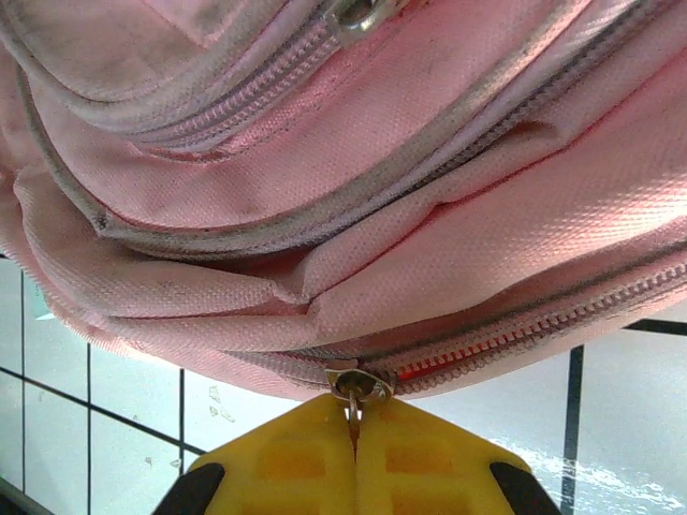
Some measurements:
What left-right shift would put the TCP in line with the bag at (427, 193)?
right by 1.4 cm
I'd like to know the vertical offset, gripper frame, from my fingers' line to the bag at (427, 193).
up by 4.9 cm
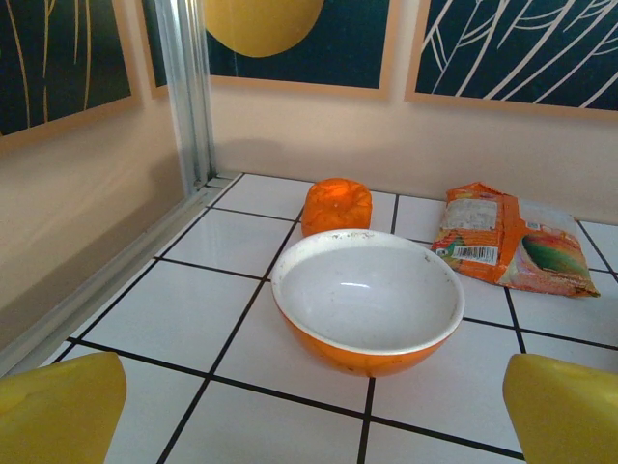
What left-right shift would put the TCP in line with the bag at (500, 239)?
right by 16.6 cm
